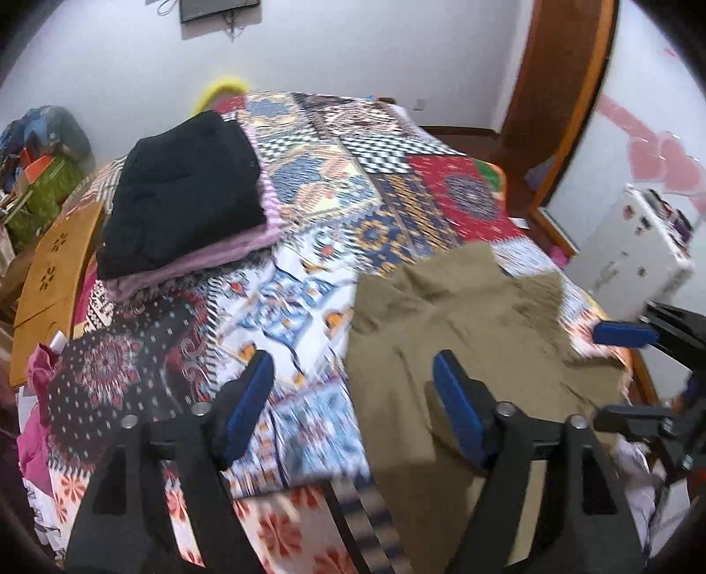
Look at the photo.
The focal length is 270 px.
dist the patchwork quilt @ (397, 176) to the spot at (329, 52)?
I'd say 133.7 centimeters.
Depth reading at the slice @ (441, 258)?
I can't spot any slice.
